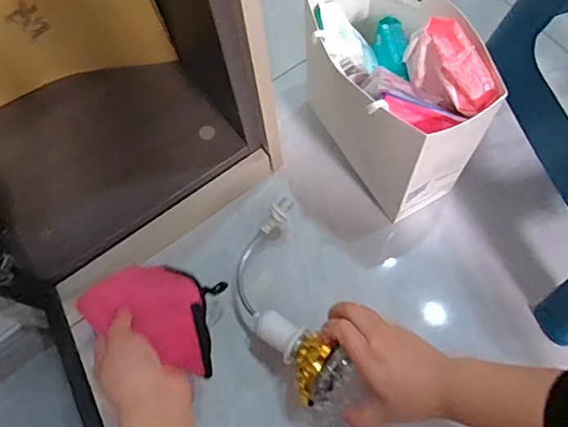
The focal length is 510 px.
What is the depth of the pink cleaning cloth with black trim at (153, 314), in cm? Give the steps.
Edges: (76, 302), (211, 341)
Real size ≈ 14.1 cm
Size in pixels = sqrt((211 - 76)^2 + (341 - 302)^2) = 141 px
Distance = focal length * real size / size in pixels = 510 * 14.1 / 141 = 51.0 cm
